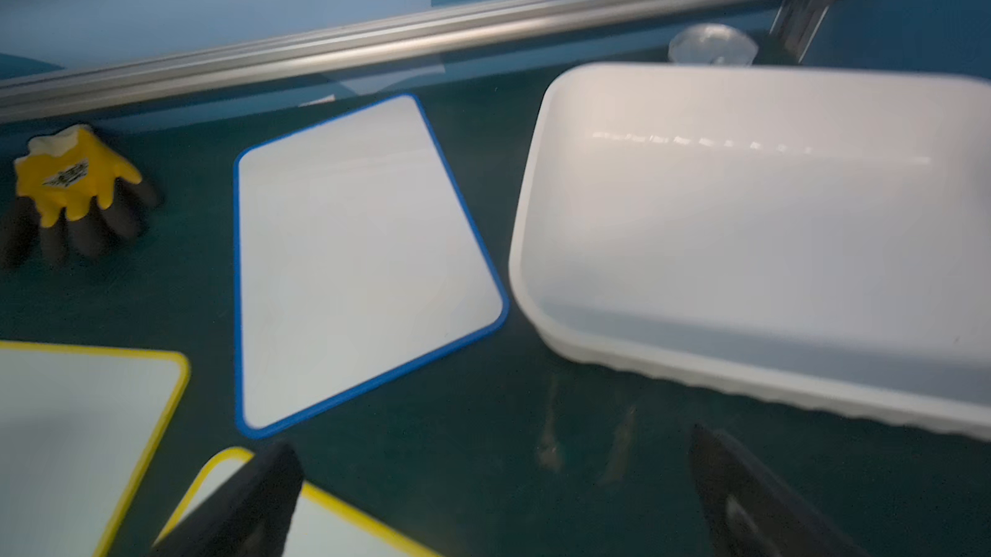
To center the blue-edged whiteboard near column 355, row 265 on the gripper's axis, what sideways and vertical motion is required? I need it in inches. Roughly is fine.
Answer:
It's 5 inches to the left and 4 inches down.
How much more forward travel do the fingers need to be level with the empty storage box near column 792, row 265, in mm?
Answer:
215 millimeters in the pointing direction.
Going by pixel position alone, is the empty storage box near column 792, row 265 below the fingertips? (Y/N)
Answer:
N.
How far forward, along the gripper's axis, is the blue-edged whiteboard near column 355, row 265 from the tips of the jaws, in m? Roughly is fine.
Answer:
0.26 meters ahead.
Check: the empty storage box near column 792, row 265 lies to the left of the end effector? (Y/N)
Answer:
N.
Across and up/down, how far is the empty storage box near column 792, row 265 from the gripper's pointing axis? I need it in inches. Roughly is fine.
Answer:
The sideways and vertical offset from the gripper's axis to the empty storage box near column 792, row 265 is 9 inches to the right and 3 inches down.
